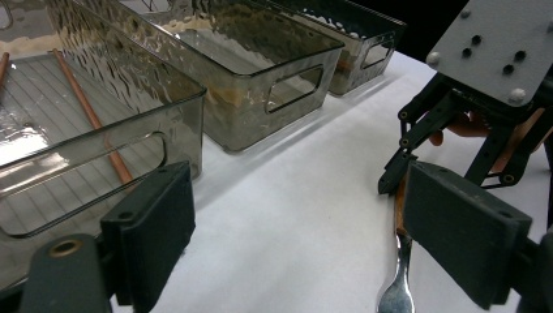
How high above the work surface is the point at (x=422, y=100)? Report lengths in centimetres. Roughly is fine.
8 centimeters
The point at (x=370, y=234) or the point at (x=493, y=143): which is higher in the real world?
the point at (x=493, y=143)
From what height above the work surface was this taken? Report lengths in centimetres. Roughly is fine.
17 centimeters
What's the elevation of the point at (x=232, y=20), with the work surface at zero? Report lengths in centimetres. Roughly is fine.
4 centimeters
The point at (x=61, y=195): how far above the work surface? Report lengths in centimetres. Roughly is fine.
0 centimeters
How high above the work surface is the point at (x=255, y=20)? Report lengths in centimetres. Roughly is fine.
6 centimeters
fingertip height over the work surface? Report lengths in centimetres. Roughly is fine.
9 centimeters
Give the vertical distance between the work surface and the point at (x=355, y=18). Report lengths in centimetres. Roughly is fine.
6 centimeters
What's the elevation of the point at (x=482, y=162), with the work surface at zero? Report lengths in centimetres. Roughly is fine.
7 centimeters
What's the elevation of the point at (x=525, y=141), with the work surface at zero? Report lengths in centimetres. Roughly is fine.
9 centimeters
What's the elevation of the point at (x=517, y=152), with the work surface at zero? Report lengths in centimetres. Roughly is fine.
8 centimeters
